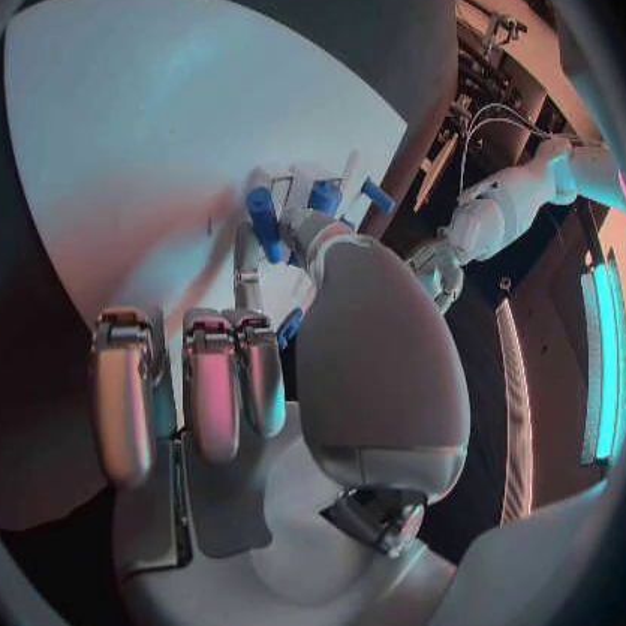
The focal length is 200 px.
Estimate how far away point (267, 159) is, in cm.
11.5
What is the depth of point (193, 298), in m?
0.137
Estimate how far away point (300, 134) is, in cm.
12.0
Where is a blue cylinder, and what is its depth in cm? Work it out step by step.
Pixel: (375, 192)
Opposite edges: (364, 182), (392, 210)
Apparent span = sqrt((392 - 364)^2 + (210 - 182)^2) = 40 px
Actual span ≈ 4.5 cm
Distance from the camera = focal length * actual span / apparent span = 200 * 4.5 / 40 = 22.5 cm
